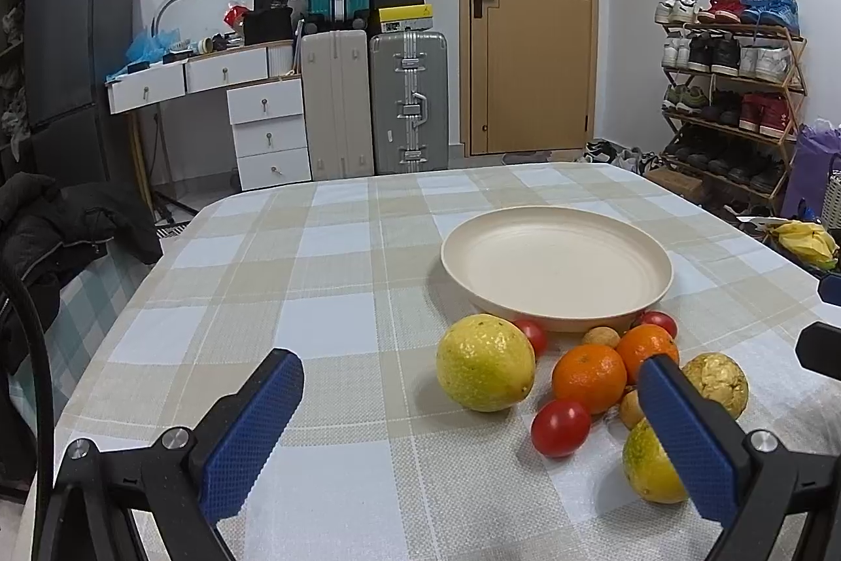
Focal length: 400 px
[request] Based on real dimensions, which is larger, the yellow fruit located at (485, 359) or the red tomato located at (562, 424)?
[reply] The yellow fruit.
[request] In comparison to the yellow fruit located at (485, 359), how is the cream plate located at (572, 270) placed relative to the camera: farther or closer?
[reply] Farther.
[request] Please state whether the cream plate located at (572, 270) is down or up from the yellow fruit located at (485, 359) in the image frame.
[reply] Up.
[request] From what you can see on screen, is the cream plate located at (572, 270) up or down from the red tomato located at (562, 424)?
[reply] Up.
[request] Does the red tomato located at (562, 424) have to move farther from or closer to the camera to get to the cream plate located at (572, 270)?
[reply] Farther.
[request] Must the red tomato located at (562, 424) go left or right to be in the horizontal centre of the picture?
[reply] Left.
